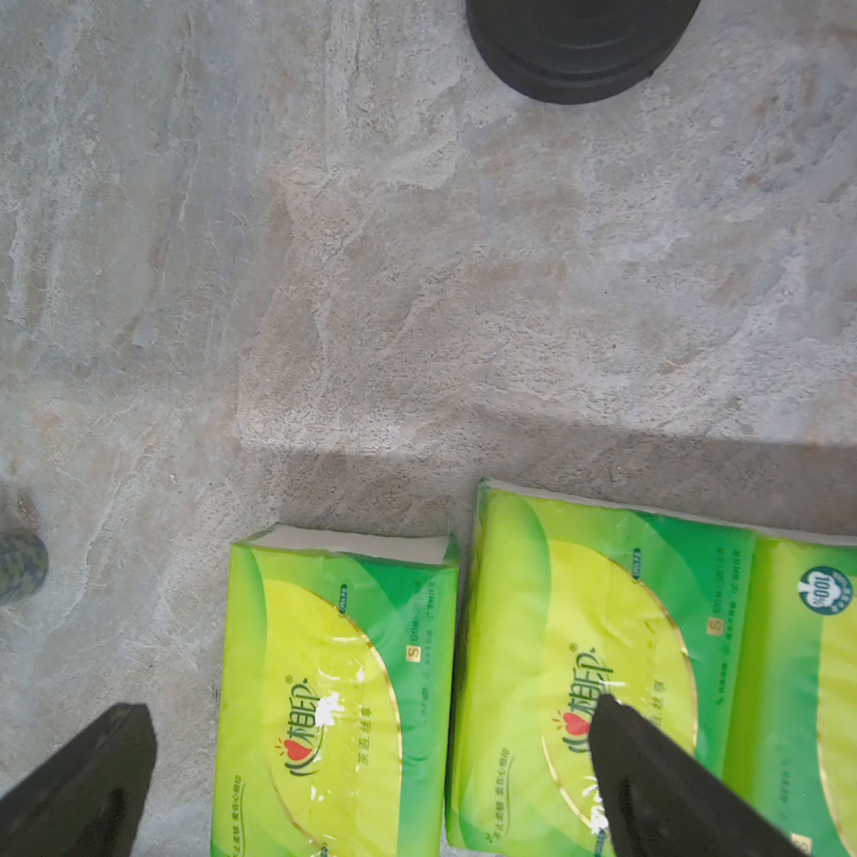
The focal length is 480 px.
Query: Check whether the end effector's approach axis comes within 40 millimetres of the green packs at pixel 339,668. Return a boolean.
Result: False
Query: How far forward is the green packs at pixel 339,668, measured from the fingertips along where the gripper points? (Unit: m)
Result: 0.068 metres
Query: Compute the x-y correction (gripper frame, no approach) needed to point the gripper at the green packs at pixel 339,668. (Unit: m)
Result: Left 0.013 metres and down 0.066 metres
